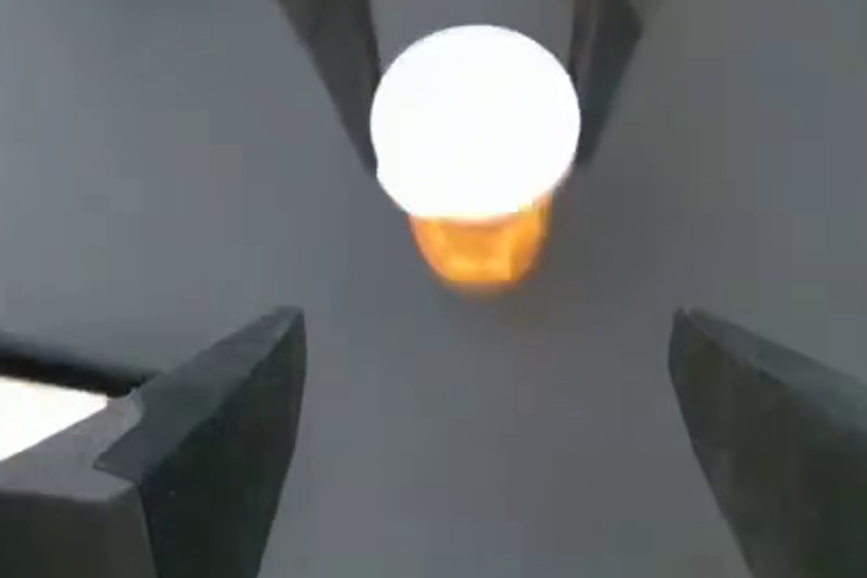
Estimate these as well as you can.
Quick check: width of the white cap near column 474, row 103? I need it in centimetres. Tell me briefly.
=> About 4 cm, judging by the image.
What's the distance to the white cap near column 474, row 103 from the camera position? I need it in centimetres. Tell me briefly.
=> It's about 15 cm away.
